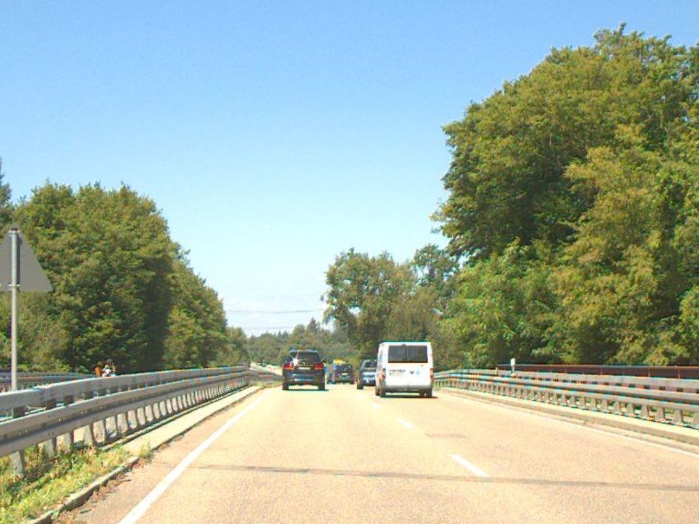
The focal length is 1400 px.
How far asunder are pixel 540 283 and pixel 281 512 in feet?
158

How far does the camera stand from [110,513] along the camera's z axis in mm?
12250

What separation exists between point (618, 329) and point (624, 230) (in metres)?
5.18

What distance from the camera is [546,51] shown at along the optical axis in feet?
229

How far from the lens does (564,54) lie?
69.7 m

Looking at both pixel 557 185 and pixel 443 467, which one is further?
pixel 557 185

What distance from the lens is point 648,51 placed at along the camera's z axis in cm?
6461

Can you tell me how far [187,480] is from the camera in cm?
1504

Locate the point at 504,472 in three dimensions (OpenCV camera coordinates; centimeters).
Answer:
(175, 227, 1569)

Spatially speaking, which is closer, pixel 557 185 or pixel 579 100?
pixel 579 100

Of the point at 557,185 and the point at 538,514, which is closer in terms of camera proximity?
the point at 538,514

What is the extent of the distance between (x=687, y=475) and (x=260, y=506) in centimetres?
521

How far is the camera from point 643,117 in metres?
59.8

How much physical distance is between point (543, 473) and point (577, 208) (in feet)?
149

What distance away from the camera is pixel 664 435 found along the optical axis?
2252 cm

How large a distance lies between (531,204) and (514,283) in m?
7.49

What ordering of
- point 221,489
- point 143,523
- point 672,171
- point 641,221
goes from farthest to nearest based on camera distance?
point 641,221 > point 672,171 > point 221,489 > point 143,523

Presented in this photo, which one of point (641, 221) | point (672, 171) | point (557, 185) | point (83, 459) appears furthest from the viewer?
point (557, 185)

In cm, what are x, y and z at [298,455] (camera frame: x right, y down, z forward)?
(-66, 240, 1809)

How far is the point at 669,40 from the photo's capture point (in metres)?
59.7

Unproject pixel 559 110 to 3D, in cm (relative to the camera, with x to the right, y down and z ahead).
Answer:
(894, -615, 6029)

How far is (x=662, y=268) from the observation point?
53347mm

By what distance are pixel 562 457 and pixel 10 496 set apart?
7.85 metres
